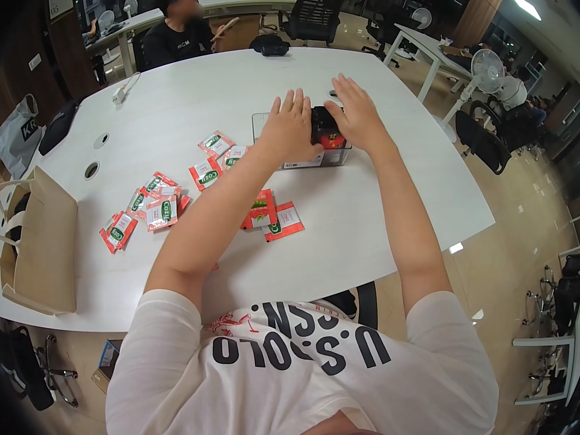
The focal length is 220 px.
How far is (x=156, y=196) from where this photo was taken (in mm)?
407

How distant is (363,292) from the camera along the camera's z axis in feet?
1.677

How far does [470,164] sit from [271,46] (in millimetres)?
1749

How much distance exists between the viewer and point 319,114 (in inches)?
16.88

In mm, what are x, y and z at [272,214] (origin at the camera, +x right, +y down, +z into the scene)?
(-33, -7, 424)

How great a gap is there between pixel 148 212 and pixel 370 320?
22.41 inches

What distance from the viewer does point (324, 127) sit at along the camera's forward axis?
42.4 cm

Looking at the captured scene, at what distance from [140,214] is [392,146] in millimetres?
516

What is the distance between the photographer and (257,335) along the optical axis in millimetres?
287

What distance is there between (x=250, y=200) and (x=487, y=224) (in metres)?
0.694

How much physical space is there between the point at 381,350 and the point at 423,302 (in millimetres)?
103

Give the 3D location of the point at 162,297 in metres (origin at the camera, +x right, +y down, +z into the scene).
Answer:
(-0.158, 0.098, 0.227)

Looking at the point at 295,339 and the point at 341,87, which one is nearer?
the point at 295,339

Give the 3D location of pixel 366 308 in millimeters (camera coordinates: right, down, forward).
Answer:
(191, 232, 503)

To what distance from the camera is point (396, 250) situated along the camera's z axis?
1.195 feet

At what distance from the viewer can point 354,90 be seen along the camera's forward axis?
1.226 ft

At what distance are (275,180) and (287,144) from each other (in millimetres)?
157

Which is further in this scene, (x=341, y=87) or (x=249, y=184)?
(x=341, y=87)

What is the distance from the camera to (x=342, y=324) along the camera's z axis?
29.0 centimetres

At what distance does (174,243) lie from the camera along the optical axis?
0.278 meters
